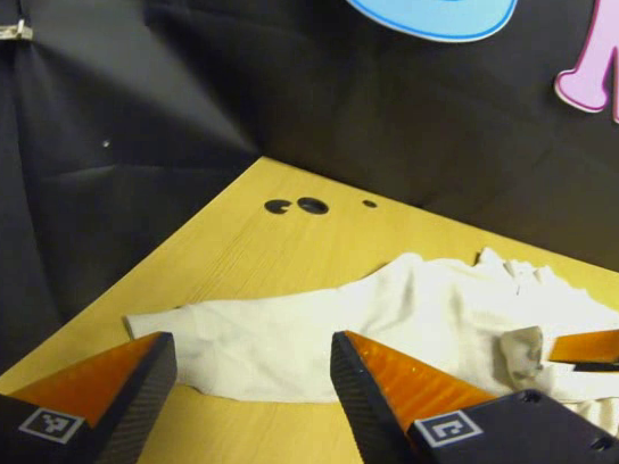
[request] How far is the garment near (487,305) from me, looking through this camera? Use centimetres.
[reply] 47.0 cm
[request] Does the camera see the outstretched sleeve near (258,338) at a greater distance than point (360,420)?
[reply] Yes
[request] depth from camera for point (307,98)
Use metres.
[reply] 0.572 m
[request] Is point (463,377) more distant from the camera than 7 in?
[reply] Yes
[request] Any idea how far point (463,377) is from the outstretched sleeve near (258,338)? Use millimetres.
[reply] 225 mm
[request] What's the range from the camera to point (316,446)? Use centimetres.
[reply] 25.5 cm
